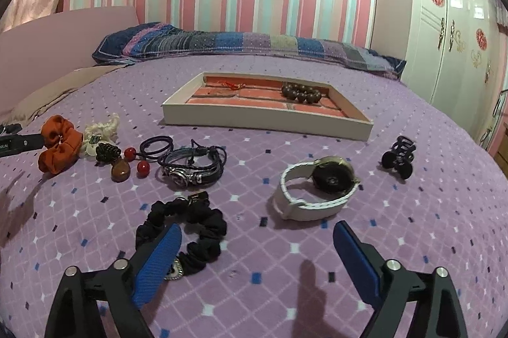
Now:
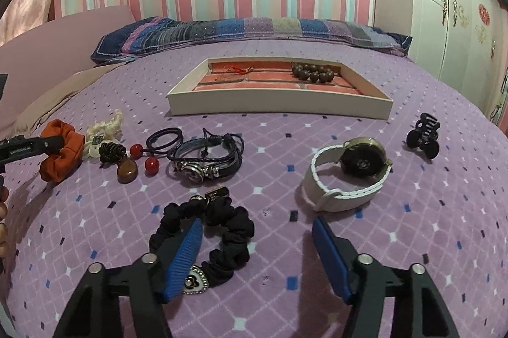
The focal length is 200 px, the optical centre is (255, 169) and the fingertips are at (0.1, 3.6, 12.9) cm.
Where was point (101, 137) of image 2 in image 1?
[98, 137]
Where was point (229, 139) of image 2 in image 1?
[213, 151]
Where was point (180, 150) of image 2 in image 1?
[169, 156]
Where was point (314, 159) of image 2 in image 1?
[285, 173]
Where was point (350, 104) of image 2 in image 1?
[330, 125]
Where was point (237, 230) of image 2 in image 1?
[212, 228]
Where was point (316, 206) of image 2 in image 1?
[283, 214]
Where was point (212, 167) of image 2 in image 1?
[196, 174]
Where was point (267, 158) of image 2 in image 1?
[245, 170]
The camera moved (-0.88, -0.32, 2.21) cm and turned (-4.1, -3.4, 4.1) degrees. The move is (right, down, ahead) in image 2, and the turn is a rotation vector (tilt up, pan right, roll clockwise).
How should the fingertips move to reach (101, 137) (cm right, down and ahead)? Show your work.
In image 1: (98, 137)
Lens distortion: too large to triangulate
Depth by eye ~ 20.4 cm
Right of the camera ~ -20.3 cm
Down from the camera ~ -4.3 cm
From the fingertips = (right, down, depth) - fingertips = (-20.3, -4.3, 20.4) - (0.1, 3.6, 12.9) = (-20.4, -7.9, 7.5) cm
Between the fingers? no
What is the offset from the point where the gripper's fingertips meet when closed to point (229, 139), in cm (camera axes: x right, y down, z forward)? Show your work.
In image 1: (213, 151)
Lens distortion: small
Without the rotation = (213, 151) rotated by (4.1, 3.4, -4.1) degrees = (223, 139)
Parallax in x = 223 - 229 = -6 px, too small to triangulate
Depth by eye ~ 19.6 cm
Right of the camera = (x - centre x) * depth / focal length = (229 - 255) * 19.6 / 200 = -2.5 cm
Down from the camera = (y - centre y) * depth / focal length = (139 - 169) * 19.6 / 200 = -2.9 cm
From the fingertips = (right, down, depth) - fingertips = (-2.5, -2.9, 19.6) - (0.1, 3.6, 12.9) = (-2.6, -6.5, 6.7) cm
Between the fingers? no
